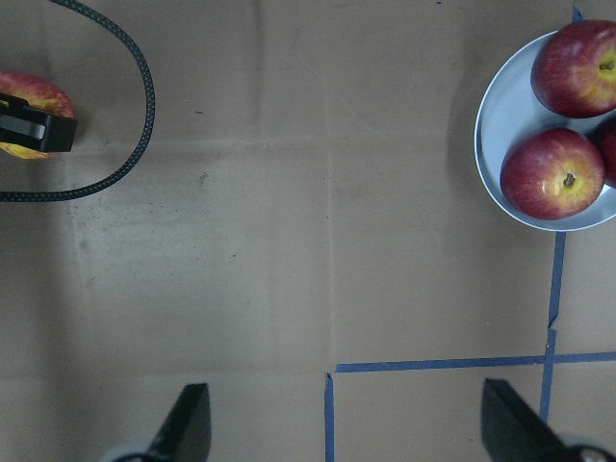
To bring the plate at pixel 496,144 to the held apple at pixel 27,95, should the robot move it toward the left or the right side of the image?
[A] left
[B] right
A
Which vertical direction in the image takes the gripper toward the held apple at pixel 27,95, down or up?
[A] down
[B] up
B
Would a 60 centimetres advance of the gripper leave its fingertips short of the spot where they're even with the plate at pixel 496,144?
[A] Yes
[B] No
B
